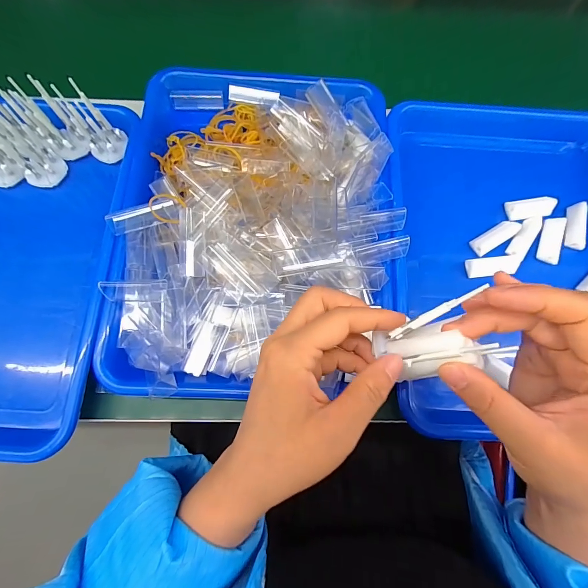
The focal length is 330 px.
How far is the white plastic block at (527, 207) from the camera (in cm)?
34.0
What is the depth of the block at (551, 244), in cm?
33.1
